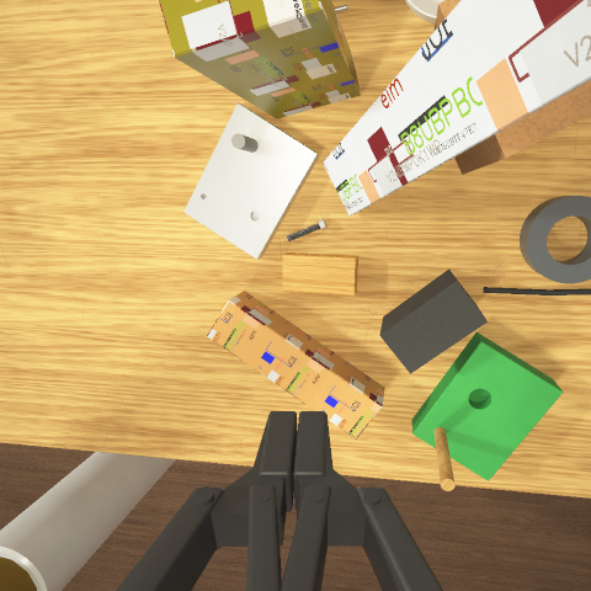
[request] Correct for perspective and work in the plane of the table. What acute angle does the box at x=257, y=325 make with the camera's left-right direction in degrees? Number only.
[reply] 32
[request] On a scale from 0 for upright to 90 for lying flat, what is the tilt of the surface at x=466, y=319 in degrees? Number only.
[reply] 90
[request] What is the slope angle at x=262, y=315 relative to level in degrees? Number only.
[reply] 89
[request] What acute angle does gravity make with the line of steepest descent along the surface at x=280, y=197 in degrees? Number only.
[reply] 90
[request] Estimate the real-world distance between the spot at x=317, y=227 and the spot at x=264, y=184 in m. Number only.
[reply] 0.05
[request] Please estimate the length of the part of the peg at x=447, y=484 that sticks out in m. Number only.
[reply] 0.06
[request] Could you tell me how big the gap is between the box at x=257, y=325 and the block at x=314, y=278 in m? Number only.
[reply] 0.02
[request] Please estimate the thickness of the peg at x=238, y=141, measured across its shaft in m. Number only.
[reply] 0.01
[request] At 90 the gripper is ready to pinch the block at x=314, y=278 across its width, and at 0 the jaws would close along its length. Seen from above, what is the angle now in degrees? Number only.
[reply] 1
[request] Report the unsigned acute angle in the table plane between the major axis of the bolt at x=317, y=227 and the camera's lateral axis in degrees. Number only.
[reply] 24
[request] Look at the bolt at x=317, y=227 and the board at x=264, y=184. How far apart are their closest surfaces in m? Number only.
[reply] 0.01
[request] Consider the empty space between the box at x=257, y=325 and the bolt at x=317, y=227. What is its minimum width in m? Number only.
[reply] 0.05
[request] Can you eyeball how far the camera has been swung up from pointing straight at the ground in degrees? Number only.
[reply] 19
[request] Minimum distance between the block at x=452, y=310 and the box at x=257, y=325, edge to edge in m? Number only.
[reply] 0.04
